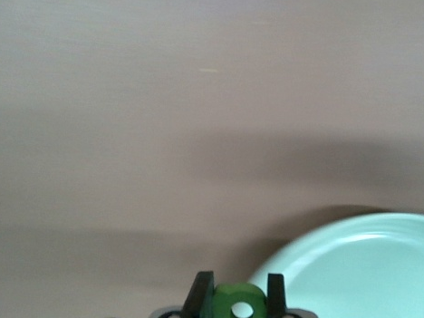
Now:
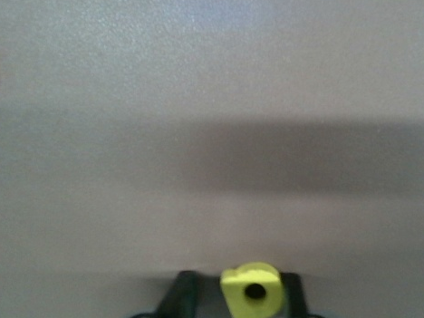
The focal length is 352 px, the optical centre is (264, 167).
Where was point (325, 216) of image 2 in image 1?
out of view
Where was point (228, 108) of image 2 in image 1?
out of view
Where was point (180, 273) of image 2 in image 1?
on the gripper
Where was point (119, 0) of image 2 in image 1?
out of view
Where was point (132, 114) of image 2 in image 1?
out of view
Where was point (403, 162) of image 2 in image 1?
[51, 129]
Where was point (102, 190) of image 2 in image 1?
out of view
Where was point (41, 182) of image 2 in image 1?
out of view
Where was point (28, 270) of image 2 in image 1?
out of view
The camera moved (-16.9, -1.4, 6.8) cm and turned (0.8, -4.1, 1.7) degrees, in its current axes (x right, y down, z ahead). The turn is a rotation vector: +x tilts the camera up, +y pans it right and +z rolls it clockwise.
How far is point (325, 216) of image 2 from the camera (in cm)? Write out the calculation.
Same point in image 1: out of view, so can't triangulate
Estimated depth ~ 15.0 cm
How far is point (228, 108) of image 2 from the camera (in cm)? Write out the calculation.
Same point in image 1: out of view, so can't triangulate
Estimated depth ~ 14.0 cm
